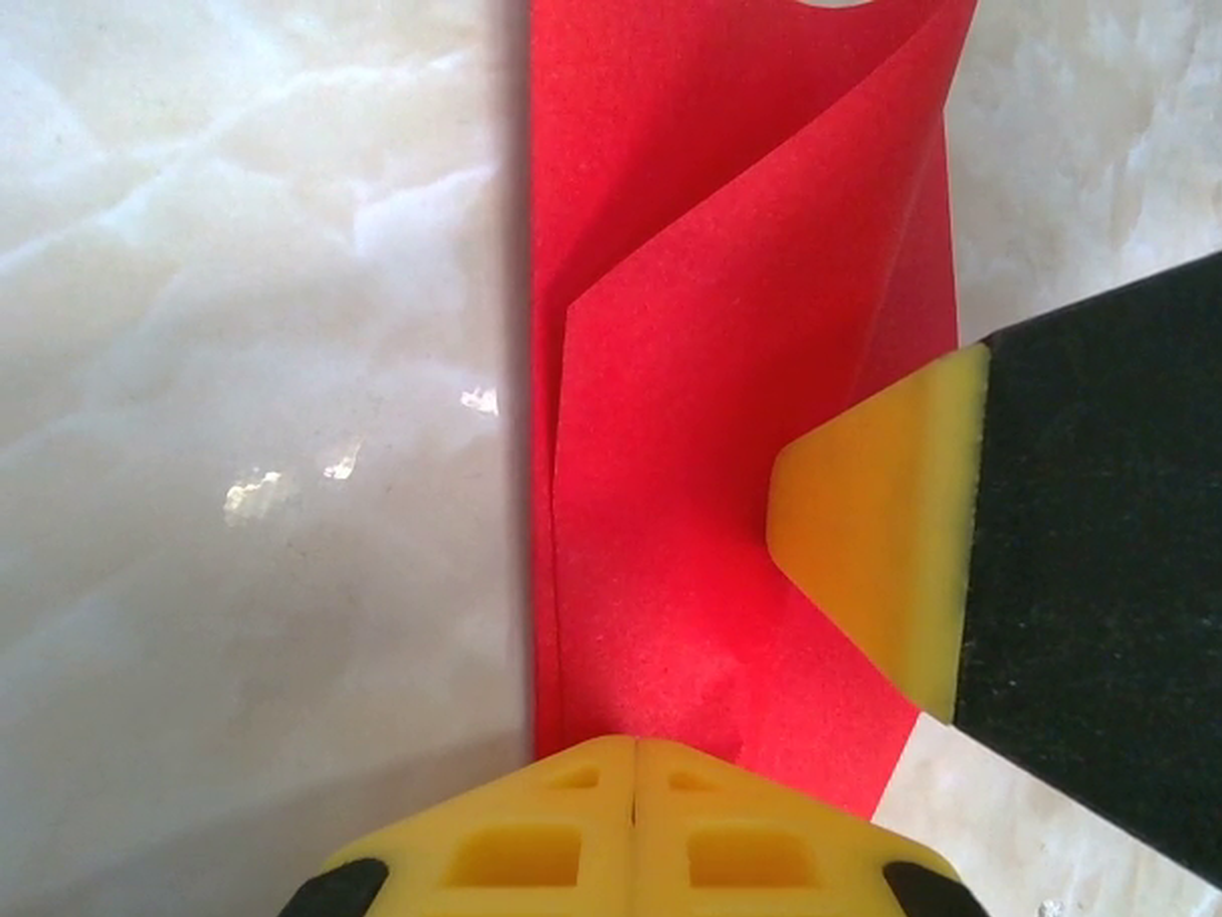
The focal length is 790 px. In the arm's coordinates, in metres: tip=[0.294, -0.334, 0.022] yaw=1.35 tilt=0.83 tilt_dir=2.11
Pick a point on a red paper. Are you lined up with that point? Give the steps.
Red paper: at (744, 232)
Where the gripper would land if lowered vertically: (608, 767)
Offset right in the image ≈ 0.021 m
Offset up in the image ≈ 0.072 m
Image right, in the arm's axes = (cos(yaw), sin(yaw)) = (cos(1.35), sin(1.35)) = (0.219, 0.976)
Image up, in the arm's axes = (-sin(yaw), cos(yaw)) = (-0.976, 0.219)
Move = offset right × image right + offset up × image up = 0.021 × (0.219, 0.976) + 0.072 × (-0.976, 0.219) = (-0.066, 0.036) m
Target = tip + move = (0.294, -0.334) + (-0.066, 0.036) = (0.228, -0.298) m
Length of the move = √((-0.066)² + 0.036²) = 0.075 m
Lined up (within 0.02 m)? 0.075 ≥ 0.02, so no
